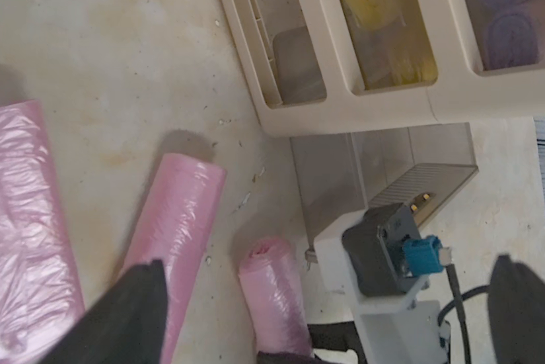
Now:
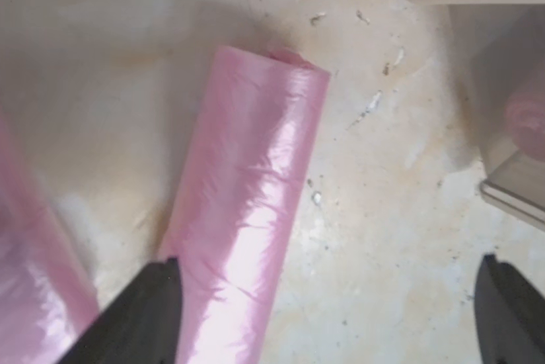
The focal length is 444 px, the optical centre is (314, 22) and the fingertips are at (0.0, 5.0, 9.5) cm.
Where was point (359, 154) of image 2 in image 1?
[235, 232]
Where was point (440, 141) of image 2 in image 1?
[285, 228]
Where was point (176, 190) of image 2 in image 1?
[127, 245]
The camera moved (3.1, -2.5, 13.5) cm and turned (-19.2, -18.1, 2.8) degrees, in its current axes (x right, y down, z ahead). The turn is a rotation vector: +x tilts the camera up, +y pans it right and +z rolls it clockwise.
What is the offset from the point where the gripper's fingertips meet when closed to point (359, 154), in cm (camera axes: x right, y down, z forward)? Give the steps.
Match in image 1: (235, 232)
Lens distortion: small, but non-square pixels can throw off triangulation
Estimated depth ≈ 18.1 cm
Right of the camera ≈ 1.8 cm
Down from the camera ≈ 5.0 cm
Offset = (right, down, depth) - fingertips = (1.8, 5.0, 18.1) - (0.0, 5.0, 9.5) = (1.8, 0.0, 8.6) cm
Would the fingertips close on that exact spot? no
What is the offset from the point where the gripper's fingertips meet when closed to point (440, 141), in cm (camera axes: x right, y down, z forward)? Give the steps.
Match in image 1: (285, 228)
Lens distortion: small, but non-square pixels can throw off triangulation
Estimated depth ≈ 20.2 cm
Right of the camera ≈ 5.7 cm
Down from the camera ≈ 5.0 cm
Offset = (right, down, depth) - fingertips = (5.7, 5.0, 20.2) - (0.0, 5.0, 9.5) = (5.7, 0.0, 10.7) cm
Would the fingertips close on that exact spot? no
